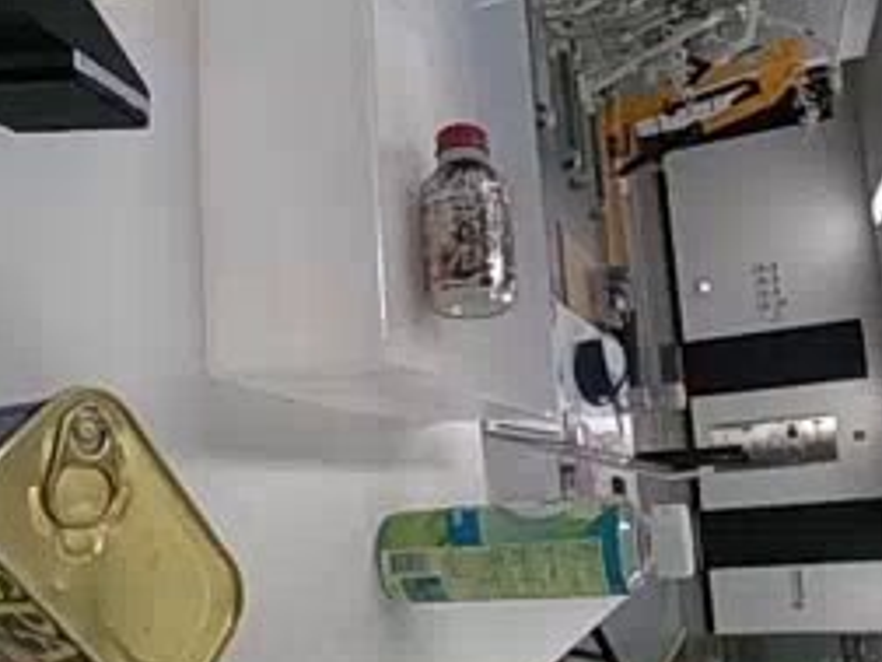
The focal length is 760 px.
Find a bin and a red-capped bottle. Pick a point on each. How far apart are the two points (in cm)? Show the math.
Bin: pixel (288, 194), depth ≈ 33.3 cm
Red-capped bottle: pixel (467, 229), depth ≈ 50.9 cm
Difference in the image plane ≈ 7.2 cm
Depth difference = 50.9 − 33.3 = 17.6 cm
Distance = √(difference in the image plane² + depth difference²) = √(7.2² + 17.6²) = 19.0 cm
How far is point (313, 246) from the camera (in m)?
0.326
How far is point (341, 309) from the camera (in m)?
0.320
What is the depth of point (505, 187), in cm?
53.8
